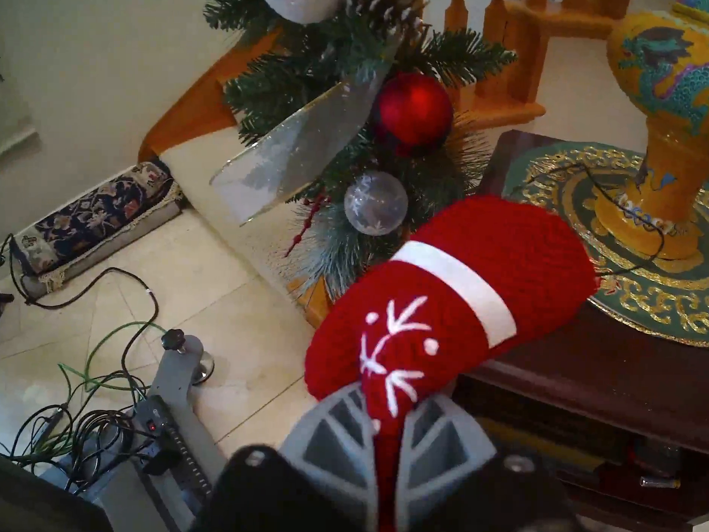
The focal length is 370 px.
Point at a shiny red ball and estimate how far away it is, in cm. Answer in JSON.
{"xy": [414, 109], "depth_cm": 32.4}
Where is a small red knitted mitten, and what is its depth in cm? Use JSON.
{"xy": [438, 311], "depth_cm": 9.3}
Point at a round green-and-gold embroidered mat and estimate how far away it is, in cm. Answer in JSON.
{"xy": [693, 300], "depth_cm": 23.2}
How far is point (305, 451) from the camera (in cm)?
8.0
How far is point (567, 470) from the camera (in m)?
0.328
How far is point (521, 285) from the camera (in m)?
0.097
